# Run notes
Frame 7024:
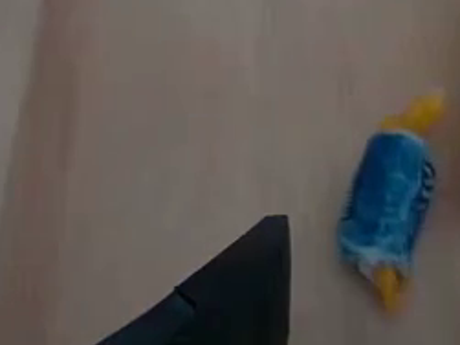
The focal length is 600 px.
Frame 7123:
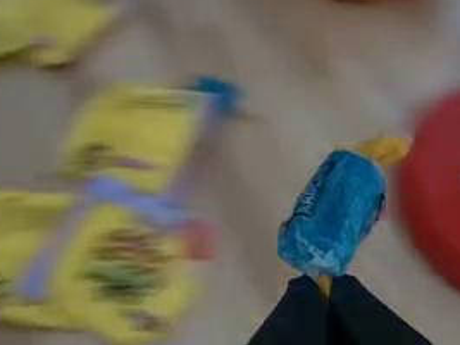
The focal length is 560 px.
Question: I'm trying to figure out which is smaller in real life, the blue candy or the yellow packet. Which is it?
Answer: The blue candy

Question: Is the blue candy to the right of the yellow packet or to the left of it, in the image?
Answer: Right

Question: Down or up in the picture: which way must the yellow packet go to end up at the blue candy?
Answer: Down

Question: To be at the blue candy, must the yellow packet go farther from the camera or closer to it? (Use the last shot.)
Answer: Closer

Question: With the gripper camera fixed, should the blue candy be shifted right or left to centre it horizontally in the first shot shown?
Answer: Left

